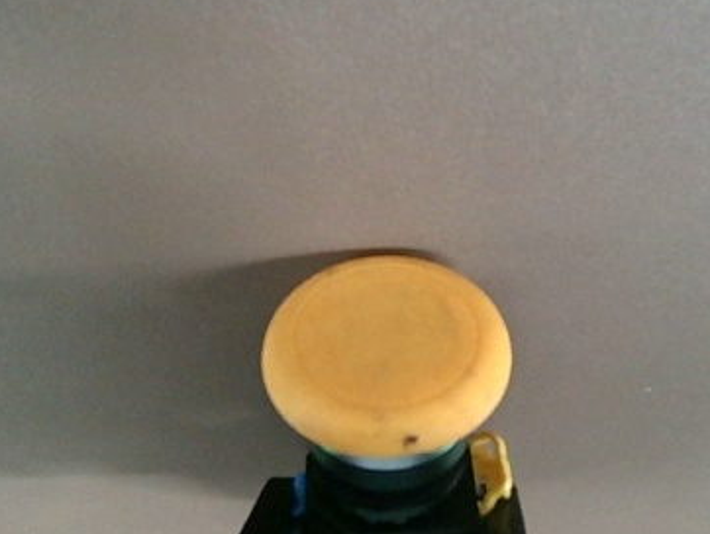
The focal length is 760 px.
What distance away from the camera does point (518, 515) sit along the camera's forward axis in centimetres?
14.2

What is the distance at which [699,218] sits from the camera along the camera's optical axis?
5.03 inches

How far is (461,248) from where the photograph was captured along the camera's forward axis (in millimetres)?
130

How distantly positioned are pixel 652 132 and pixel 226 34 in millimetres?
66

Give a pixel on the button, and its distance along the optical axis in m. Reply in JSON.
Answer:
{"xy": [385, 356], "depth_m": 0.119}

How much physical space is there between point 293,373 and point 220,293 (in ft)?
0.080

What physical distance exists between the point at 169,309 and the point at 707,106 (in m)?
0.096

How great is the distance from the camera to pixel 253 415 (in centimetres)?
15.6

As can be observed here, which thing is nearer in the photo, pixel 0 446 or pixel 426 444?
pixel 426 444

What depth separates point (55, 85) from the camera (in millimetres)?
110

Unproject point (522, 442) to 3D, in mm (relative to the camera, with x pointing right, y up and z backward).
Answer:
(37, -39, -166)

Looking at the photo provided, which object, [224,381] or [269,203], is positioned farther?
[224,381]

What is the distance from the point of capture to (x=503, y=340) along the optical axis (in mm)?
121

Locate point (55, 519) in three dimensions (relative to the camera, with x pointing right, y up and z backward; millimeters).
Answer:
(-66, -56, -176)

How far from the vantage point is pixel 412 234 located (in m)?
0.128

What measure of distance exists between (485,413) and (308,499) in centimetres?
4.2

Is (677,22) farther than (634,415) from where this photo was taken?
No

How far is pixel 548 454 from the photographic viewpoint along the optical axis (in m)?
0.169
